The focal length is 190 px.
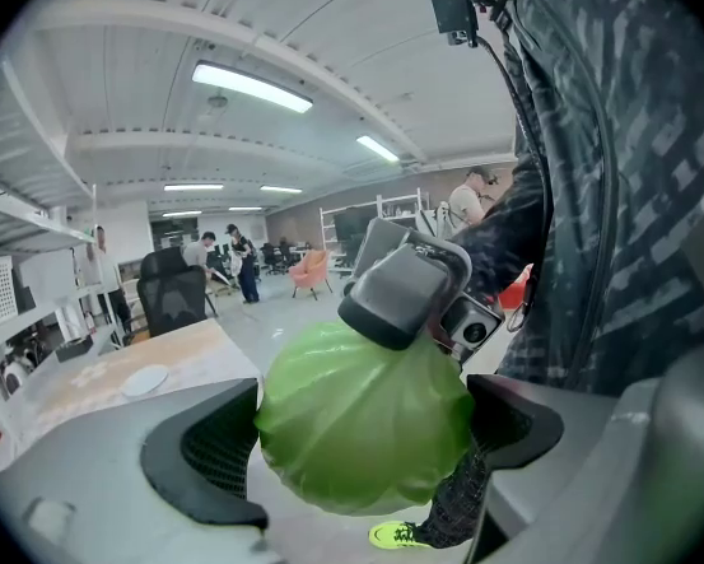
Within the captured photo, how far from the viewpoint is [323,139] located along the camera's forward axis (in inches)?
115.86

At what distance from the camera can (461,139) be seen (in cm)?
281.8

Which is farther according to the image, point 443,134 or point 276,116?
point 443,134

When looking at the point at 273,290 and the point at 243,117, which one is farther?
the point at 273,290

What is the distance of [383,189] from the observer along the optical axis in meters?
4.321

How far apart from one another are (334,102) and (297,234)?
4.007 m

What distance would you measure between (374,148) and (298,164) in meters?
2.003

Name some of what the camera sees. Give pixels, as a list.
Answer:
- cabbage (360, 420)

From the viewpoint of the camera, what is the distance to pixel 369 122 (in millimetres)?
2457

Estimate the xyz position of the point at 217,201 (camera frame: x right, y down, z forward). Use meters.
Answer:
(-4.032, -2.356, 4.826)

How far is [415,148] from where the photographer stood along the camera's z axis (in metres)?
3.194

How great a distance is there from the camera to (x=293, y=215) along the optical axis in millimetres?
5540

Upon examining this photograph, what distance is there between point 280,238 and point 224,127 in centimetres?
380.1

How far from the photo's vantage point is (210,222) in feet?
16.172

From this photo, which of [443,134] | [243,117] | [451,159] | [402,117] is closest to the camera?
[243,117]

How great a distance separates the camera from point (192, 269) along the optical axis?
1.023 m

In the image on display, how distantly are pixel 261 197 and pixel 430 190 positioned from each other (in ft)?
15.167

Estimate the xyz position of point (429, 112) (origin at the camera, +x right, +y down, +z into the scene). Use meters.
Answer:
(1.125, -2.506, 2.137)
